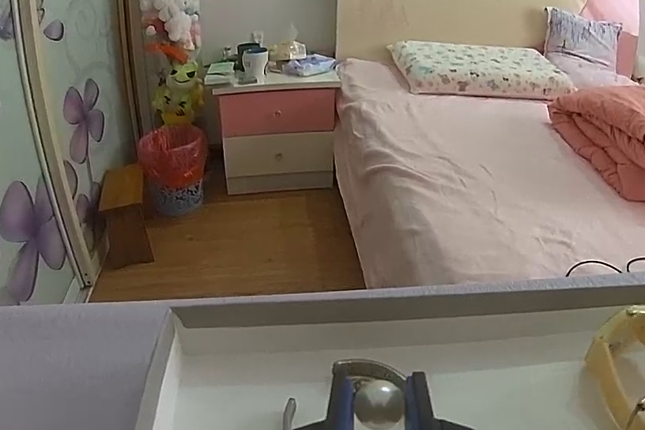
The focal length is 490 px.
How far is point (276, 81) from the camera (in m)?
1.647
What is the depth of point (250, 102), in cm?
165.3
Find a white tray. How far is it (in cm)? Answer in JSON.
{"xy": [510, 377], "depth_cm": 24.8}
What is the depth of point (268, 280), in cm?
146.9
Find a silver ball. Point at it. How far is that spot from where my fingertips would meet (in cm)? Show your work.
Where the fingertips would meet: pixel (378, 397), depth: about 13.1 cm
Silver ball: pixel (379, 402), depth: about 12.2 cm
Ahead = object depth - fingertip depth = 12.2 - 13.1 = -0.9 cm
Right of the fingertips: about 0.0 cm
Down from the fingertips: about -0.1 cm
Total distance = sqrt(ahead^2 + right^2 + down^2) = sqrt((-0.9)^2 + 0.0^2 + (-0.1)^2) = 0.9 cm
